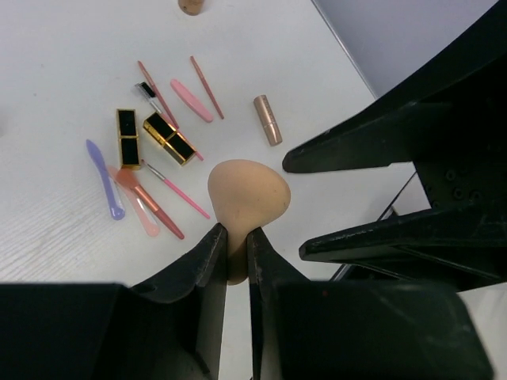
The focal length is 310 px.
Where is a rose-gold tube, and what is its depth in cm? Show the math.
Position in the image: (261, 103)
Edge pixels: (258, 97), (277, 144)
Span in pixels = sqrt((277 - 258)^2 + (144 - 97)^2) = 51 px
True span ≈ 7.9 cm
Distance from the camera = focal length * true span / span in pixels = 310 * 7.9 / 51 = 48.0 cm
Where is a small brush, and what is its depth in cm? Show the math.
Position in the image: (125, 177)
Edge pixels: (119, 170), (184, 236)
Span in pixels = sqrt((184 - 119)^2 + (236 - 170)^2) = 93 px
True span ≈ 11.6 cm
Distance from the camera = focal length * true span / span in pixels = 310 * 11.6 / 93 = 38.7 cm
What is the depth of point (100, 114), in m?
0.390
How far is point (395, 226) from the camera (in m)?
0.112
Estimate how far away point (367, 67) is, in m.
0.658
